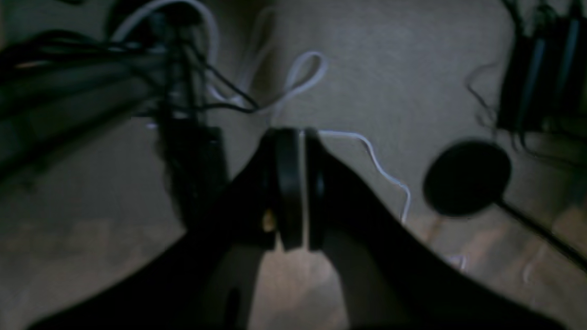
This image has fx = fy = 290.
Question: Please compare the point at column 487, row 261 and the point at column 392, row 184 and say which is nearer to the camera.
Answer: The point at column 392, row 184 is nearer the lens.

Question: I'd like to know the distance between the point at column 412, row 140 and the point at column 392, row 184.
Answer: About 11.7 centimeters apart.

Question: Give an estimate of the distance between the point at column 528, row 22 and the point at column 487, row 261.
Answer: That's roughly 62.6 centimeters.

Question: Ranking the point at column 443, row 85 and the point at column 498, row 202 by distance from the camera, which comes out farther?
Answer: The point at column 498, row 202 lies farther out.

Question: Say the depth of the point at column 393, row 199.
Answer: About 72.1 centimeters from the camera.

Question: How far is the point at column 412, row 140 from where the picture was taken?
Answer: Roughly 66.1 centimeters from the viewpoint.

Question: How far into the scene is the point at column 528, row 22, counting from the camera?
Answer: Close to 57.4 centimeters.

